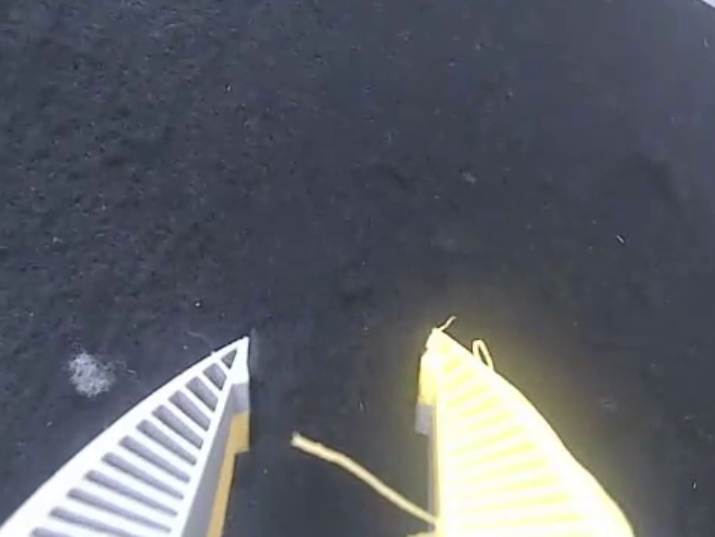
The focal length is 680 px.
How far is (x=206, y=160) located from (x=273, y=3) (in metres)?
0.08

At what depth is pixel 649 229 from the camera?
0.27 m

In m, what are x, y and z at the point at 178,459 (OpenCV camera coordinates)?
(-0.026, 0.028, 0.101)

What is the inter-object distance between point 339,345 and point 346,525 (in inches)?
1.96

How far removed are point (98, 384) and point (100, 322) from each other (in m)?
0.02

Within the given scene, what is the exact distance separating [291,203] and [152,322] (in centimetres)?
6.0

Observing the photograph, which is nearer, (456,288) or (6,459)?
(6,459)

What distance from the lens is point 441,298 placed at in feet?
0.73

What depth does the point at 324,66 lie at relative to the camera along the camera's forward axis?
25.5 cm

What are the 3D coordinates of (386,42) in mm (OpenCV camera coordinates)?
(11, -90, 274)

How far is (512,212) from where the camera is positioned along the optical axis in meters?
0.25

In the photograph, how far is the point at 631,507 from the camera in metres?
0.21

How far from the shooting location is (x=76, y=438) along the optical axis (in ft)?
0.54

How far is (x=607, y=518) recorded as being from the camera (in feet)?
0.28

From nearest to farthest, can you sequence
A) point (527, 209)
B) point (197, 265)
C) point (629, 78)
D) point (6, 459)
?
point (6, 459) < point (197, 265) < point (527, 209) < point (629, 78)

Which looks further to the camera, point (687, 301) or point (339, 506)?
point (687, 301)

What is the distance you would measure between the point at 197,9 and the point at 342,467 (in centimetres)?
16.9

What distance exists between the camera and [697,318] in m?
0.26

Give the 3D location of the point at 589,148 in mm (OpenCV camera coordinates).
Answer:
(95, -49, 285)

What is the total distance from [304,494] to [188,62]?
0.485 feet

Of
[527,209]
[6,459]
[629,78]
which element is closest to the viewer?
[6,459]

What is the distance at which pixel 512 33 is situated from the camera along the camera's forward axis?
30.6 cm

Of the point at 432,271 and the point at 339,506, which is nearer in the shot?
the point at 339,506
